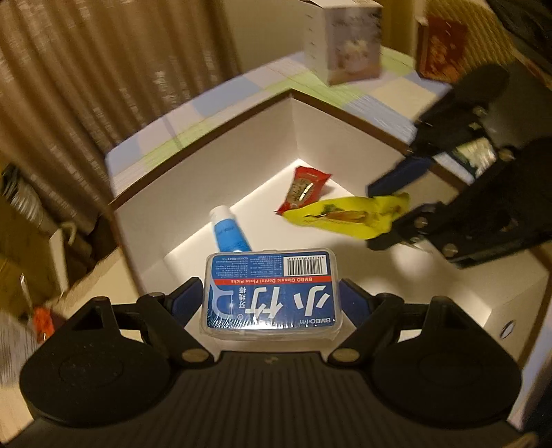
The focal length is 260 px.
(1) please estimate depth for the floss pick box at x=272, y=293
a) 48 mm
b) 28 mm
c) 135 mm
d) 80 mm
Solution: c
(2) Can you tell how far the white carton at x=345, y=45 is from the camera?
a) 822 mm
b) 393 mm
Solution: b
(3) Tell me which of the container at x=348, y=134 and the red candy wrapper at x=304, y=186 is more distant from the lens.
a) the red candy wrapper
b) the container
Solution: a
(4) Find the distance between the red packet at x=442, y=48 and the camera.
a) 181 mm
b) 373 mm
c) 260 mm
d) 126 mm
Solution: b
